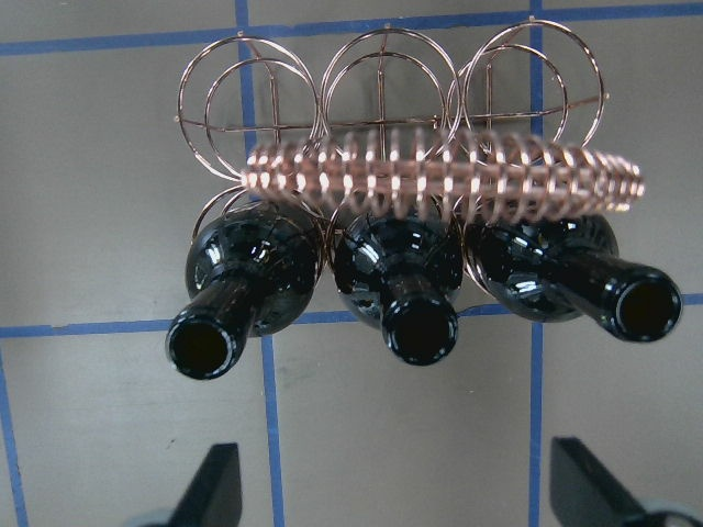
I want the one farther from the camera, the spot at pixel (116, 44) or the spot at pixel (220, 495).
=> the spot at pixel (116, 44)
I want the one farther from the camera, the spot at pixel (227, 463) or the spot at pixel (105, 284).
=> the spot at pixel (105, 284)
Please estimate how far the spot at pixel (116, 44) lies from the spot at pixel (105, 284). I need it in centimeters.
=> about 20.0 centimeters
